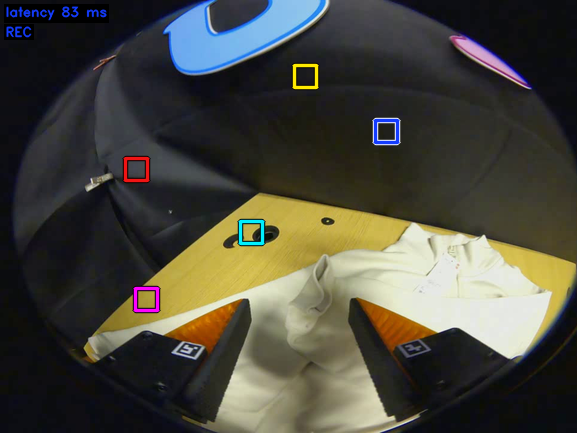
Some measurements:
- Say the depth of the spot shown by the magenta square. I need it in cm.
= 30.9
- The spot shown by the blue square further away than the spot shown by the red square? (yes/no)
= No
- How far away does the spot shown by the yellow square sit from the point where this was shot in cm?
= 18.0
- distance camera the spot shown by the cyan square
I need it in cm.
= 39.1
